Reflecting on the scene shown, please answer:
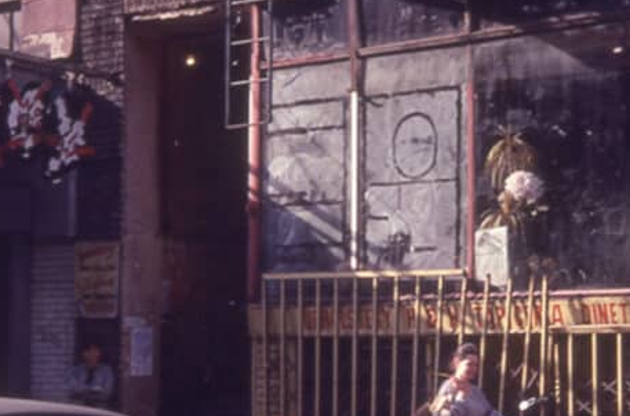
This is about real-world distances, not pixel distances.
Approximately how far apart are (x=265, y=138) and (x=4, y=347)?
398 centimetres

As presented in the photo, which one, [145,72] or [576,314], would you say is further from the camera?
[145,72]

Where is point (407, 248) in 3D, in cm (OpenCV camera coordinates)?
(83, 37, 1380)

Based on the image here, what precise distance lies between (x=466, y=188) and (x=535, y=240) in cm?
81

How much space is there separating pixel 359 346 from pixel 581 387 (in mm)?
2229

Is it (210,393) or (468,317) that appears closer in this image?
(468,317)

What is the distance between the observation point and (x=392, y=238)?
1390 cm

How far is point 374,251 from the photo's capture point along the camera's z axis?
14.0m

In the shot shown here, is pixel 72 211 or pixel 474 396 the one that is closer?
pixel 474 396

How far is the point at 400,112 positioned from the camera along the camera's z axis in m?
13.9

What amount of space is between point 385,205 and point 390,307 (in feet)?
3.13

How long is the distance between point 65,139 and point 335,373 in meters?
3.99

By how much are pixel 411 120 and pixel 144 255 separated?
11.3ft

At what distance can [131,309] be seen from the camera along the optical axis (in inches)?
612

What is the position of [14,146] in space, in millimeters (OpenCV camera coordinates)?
(-3038, -618, 15895)

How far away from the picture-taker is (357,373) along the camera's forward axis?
1390cm

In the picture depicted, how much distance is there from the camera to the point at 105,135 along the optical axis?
1574 cm

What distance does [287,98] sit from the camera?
14.7 meters

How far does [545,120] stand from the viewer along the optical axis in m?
13.1

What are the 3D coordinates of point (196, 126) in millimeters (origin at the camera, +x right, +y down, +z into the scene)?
(-1253, -869, 16518)

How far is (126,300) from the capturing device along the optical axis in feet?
50.8
